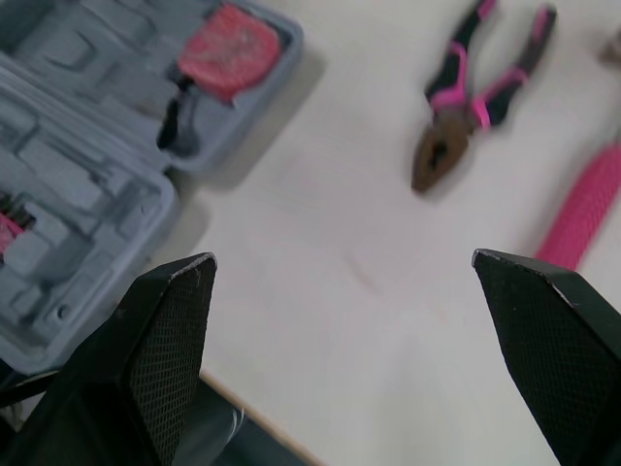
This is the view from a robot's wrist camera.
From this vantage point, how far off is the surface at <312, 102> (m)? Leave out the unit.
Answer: 0.239
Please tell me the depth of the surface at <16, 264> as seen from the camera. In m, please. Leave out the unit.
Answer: 0.203
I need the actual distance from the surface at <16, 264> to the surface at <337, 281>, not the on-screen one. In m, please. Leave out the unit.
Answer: 0.174
